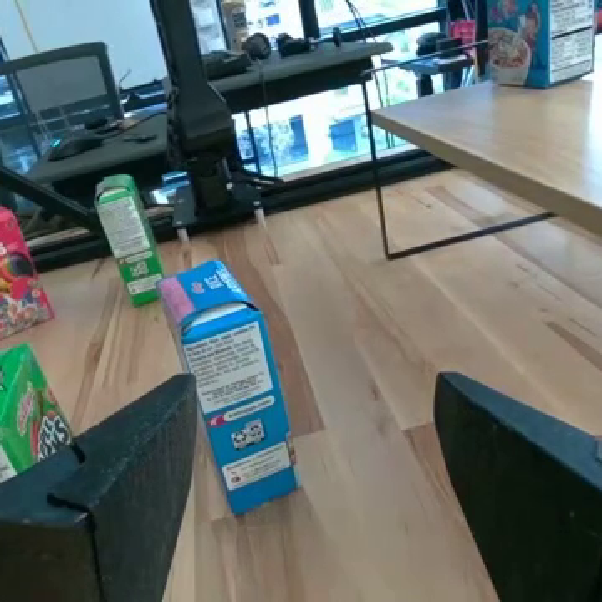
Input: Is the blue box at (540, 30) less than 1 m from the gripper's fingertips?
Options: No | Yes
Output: Yes
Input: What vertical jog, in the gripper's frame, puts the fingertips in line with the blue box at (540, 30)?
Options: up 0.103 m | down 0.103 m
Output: up 0.103 m
